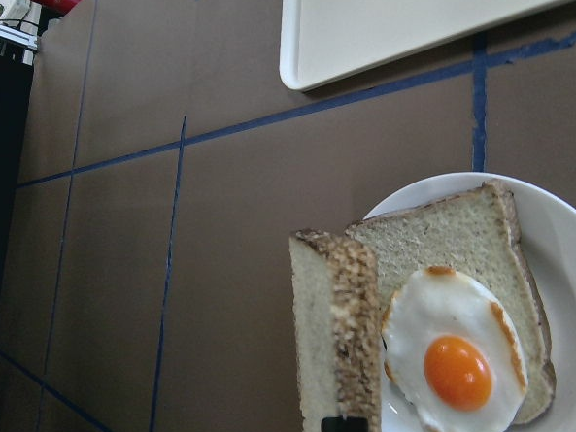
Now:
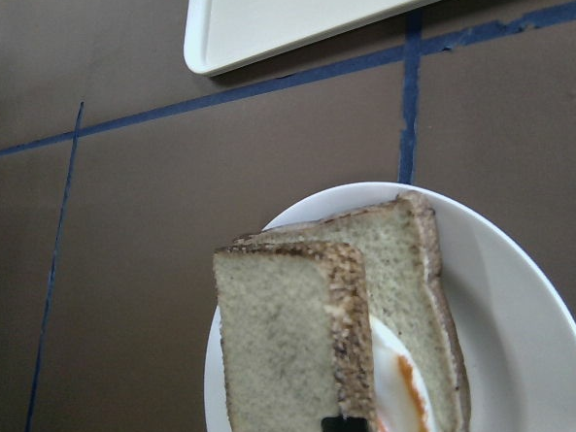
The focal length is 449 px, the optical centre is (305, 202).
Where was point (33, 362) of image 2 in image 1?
[157, 334]
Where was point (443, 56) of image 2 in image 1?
[506, 68]
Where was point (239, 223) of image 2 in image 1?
[336, 210]
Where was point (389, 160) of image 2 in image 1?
[464, 152]
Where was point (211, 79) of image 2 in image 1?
[304, 93]
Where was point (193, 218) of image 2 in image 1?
[295, 208]
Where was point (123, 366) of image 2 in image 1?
[240, 330]
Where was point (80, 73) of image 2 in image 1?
[181, 91]
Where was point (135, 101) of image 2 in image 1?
[235, 114]
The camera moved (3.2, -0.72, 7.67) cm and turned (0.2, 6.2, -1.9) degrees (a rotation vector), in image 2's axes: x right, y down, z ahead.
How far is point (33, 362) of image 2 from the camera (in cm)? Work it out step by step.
Same point in image 1: (157, 334)
Lens distortion: small
Corrected for the turn = (157, 334) rotated by (-0.2, -6.2, 1.9) degrees = (96, 335)
Parallax in x = 96 - 33 = 63 px
Pixels from centre = 96 - 305 = -209 px
Depth = (focal length * move right - pixels from centre * move ahead) / parallax = (449 * 3.2 - (-209) * 7.67) / 63 = (1436.8 - (-1603.03)) / 63 = 3039.83 / 63 = 48.3 cm
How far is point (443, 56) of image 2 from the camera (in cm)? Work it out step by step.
Same point in image 1: (506, 68)
Lens distortion: small
Corrected for the turn = (506, 68) rotated by (-0.2, -6.2, 1.9) degrees = (454, 81)
Parallax in y = 81 - 56 = 25 px
Pixels from centre = 81 - 202 = -121 px
Depth = (focal length * move down - pixels from centre * move ahead) / parallax = (449 * (-0.72) - (-121) * 7.67) / 25 = (-323.28 - (-928.07)) / 25 = 604.79 / 25 = 24.2 cm
